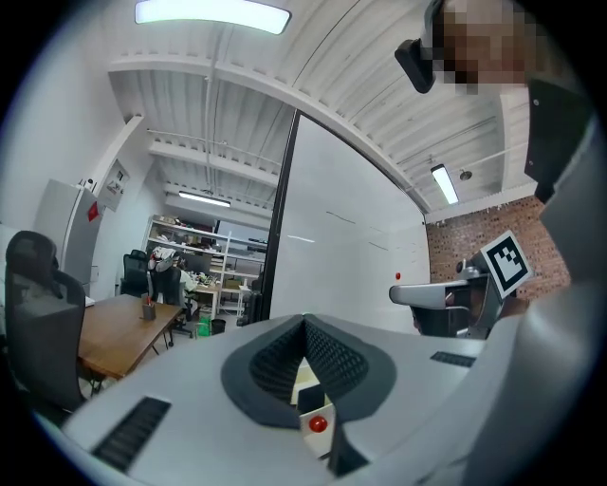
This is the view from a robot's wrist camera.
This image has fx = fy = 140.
Question: Let me know the depth of the box at 306,373. Report lengths in mm.
Answer: 286 mm from the camera.

Question: Figure out whether the spot at pixel 189,186 or the spot at pixel 357,242 is nearer the camera.
Answer: The spot at pixel 357,242 is closer to the camera.

Question: Find the distance between the spot at pixel 428,254 and the camera. Report lengths in mm.
Answer: 998 mm from the camera.

Question: Find out if the spot at pixel 349,269 is farther than 700 mm from the camera
Yes or no?
Answer: No

Question: Pick the nearer of the spot at pixel 194,314 and the spot at pixel 203,203.
Answer: Pretty sure it's the spot at pixel 194,314.

Question: I'd like the distance from the camera to the spot at pixel 328,196. Report lengths in mm.
Answer: The camera is 424 mm from the spot at pixel 328,196.

